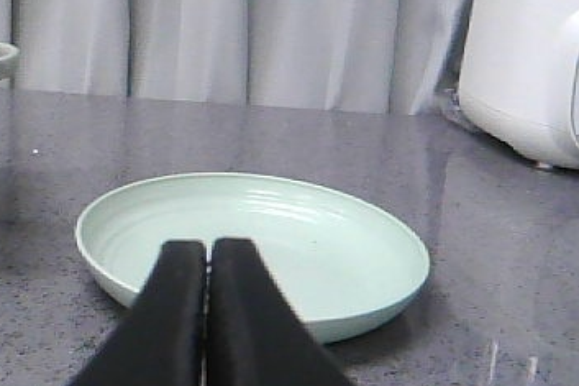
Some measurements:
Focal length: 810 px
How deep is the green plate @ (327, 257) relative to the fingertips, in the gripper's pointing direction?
31.3 cm
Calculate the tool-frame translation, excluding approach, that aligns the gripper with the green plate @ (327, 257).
7.3 cm to the right, 19.2 cm down
